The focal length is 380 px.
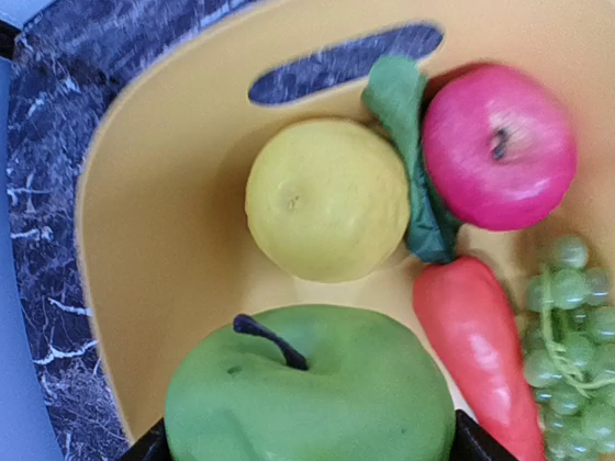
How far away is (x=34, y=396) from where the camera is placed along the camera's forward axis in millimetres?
269

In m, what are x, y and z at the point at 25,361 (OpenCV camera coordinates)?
(-0.267, 0.123, 0.272)

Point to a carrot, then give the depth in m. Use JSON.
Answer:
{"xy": [478, 350], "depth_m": 0.152}

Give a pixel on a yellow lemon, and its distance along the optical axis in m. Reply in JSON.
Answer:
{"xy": [326, 197], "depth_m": 0.139}

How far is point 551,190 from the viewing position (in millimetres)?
128

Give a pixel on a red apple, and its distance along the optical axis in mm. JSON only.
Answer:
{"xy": [499, 147], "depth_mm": 133}

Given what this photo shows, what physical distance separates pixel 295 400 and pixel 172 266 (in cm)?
9.6

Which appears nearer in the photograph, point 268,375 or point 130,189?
point 268,375

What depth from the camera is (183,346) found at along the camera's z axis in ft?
0.465

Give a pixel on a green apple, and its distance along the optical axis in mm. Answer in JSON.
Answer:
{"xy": [310, 411], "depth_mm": 63}

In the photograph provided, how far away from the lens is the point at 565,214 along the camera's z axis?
0.564ft

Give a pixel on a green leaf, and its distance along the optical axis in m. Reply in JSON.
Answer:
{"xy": [409, 153], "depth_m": 0.157}

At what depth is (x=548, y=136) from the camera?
0.422 ft

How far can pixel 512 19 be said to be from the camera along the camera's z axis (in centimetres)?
10.3

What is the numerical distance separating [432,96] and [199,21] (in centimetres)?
17.9

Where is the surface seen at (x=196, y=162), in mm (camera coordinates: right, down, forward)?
(-45, -28, 147)

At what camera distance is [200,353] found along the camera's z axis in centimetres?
8.2

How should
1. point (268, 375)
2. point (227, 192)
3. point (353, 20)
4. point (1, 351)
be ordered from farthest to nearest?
point (1, 351)
point (227, 192)
point (353, 20)
point (268, 375)

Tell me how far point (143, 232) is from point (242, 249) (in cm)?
7.5

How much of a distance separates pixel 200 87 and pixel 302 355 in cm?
9.1

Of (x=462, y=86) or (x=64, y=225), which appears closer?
(x=462, y=86)

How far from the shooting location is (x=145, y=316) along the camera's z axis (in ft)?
0.415
